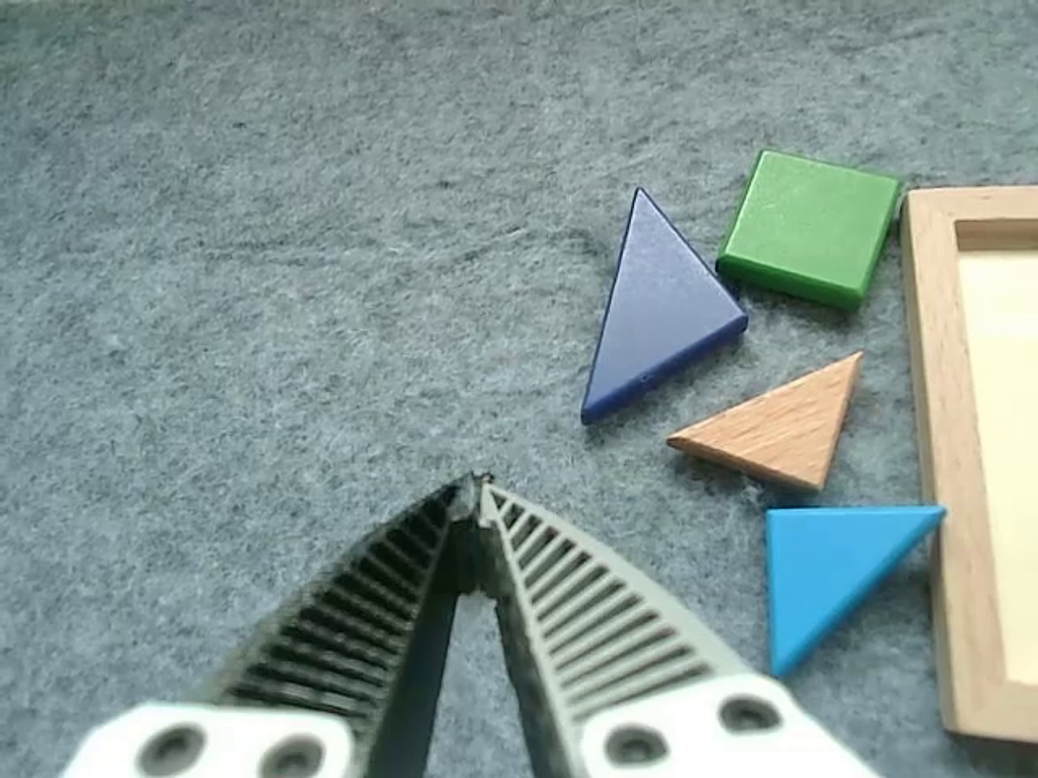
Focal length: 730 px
### Between the green square at <806, 224> and the dark blue triangle at <659, 318>, what's the distance?
4.2 cm.

### I'm about to grab the green square. How wide is it?
3.4 cm.

